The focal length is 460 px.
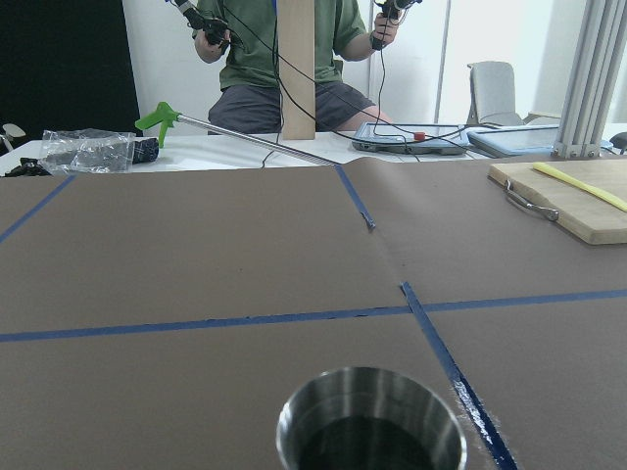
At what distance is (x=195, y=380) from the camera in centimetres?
29.8

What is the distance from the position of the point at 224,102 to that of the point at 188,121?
38.4cm

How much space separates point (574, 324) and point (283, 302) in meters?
0.227

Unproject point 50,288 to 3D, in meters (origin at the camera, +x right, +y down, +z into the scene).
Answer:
(-0.233, 0.045, 0.402)

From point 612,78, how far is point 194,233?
660 millimetres

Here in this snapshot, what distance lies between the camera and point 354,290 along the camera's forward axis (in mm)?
396

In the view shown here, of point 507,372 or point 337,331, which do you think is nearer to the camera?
point 507,372

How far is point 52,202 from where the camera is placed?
591 mm

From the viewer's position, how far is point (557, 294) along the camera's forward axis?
386 mm

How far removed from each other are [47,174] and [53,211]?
1.203 ft

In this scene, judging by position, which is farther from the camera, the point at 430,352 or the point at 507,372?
the point at 430,352

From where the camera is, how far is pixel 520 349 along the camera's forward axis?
32.3 centimetres

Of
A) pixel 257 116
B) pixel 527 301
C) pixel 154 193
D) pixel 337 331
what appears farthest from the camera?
pixel 257 116

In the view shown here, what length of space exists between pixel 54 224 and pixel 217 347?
319 mm

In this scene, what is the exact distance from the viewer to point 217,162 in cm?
110.4

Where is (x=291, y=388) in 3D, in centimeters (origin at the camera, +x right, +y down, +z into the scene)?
(-1.4, 9.6, 29.1)

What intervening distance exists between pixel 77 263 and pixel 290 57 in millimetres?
940

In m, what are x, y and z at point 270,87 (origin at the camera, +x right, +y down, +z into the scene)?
(-0.146, -0.510, 1.548)

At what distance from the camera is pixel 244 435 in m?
0.259

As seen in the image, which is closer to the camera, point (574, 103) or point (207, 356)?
point (207, 356)

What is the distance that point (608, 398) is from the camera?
28.0 cm

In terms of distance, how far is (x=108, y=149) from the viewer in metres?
0.936

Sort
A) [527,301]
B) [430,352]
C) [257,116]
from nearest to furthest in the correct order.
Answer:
1. [430,352]
2. [527,301]
3. [257,116]
